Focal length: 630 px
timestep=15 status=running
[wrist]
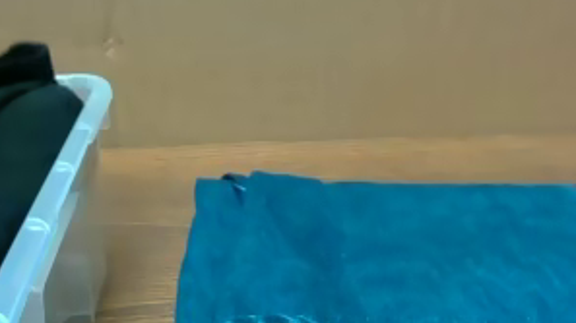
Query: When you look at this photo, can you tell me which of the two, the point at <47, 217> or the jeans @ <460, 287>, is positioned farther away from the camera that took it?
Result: jeans @ <460, 287>
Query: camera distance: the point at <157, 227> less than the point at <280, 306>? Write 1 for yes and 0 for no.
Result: 0
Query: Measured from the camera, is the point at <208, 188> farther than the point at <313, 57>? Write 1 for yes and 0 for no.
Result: 0
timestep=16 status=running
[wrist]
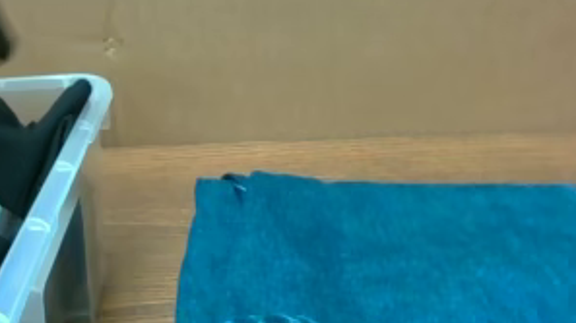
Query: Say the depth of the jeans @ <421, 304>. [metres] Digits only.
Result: 0.334
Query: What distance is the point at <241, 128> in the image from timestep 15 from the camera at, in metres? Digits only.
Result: 0.638
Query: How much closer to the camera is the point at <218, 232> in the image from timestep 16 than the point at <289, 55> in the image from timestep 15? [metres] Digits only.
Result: 0.245
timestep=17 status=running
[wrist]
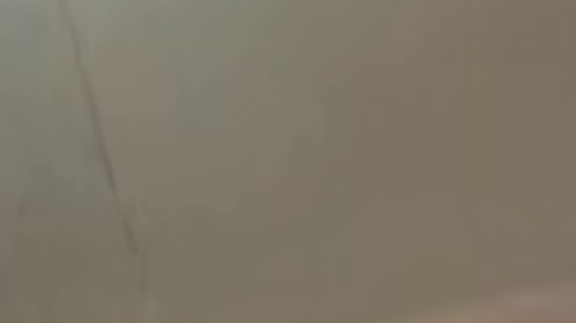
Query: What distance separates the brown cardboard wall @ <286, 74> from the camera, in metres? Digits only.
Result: 0.639
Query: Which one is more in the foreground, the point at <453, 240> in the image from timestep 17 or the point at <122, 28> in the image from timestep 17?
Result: point at <122, 28> in the image from timestep 17
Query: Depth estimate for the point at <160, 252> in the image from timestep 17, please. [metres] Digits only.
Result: 0.672
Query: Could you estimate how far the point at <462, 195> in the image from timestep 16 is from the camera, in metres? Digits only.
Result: 0.458
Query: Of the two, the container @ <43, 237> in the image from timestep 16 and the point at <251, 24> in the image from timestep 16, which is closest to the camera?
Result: container @ <43, 237> in the image from timestep 16
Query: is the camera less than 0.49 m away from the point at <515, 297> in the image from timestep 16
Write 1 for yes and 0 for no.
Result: 1
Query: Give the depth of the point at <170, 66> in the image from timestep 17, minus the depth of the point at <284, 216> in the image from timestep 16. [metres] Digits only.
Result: 0.239
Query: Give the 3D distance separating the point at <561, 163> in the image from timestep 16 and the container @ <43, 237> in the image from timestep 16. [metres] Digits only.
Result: 0.503
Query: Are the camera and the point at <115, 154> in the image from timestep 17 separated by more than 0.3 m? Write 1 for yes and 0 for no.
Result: 1
